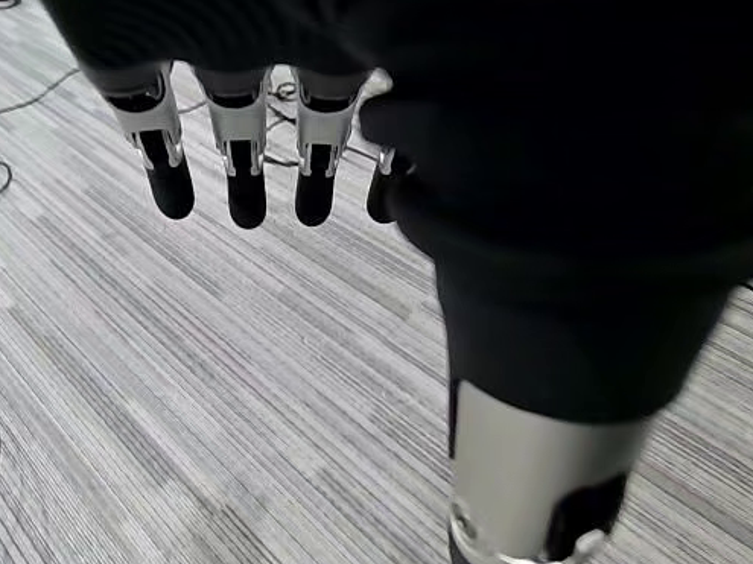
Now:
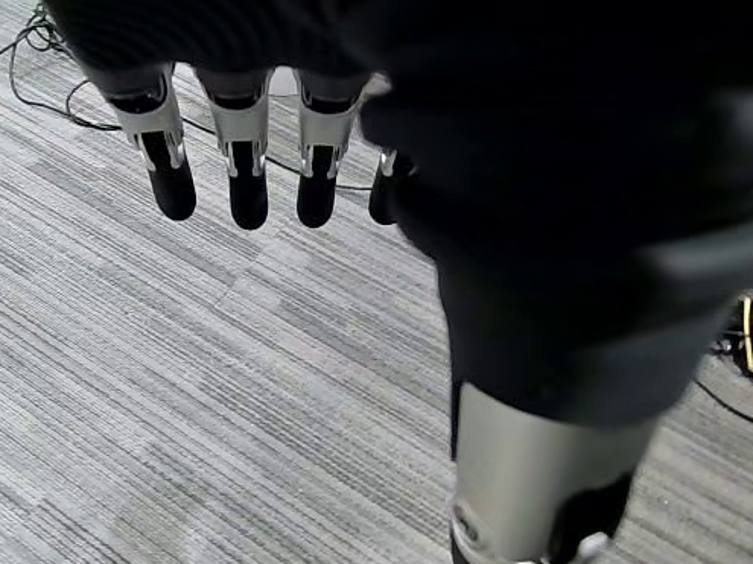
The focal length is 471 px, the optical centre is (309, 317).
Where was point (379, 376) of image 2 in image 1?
hidden
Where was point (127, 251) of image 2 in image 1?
[305, 279]
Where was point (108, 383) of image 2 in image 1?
[284, 403]
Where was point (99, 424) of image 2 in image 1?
[275, 441]
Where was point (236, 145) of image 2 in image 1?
on the gripper
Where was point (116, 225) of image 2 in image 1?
[296, 255]
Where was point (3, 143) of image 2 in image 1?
[205, 180]
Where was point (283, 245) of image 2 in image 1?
hidden
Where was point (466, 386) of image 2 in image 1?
on the gripper
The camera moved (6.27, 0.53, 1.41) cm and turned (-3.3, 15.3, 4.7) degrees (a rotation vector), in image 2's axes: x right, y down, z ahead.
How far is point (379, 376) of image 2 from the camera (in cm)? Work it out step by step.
In image 1: hidden, so can't triangulate
Depth ≈ 67.9 cm
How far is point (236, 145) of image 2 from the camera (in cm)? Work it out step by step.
In image 1: it moves with the camera, so can't triangulate
Depth ≈ 14.4 cm
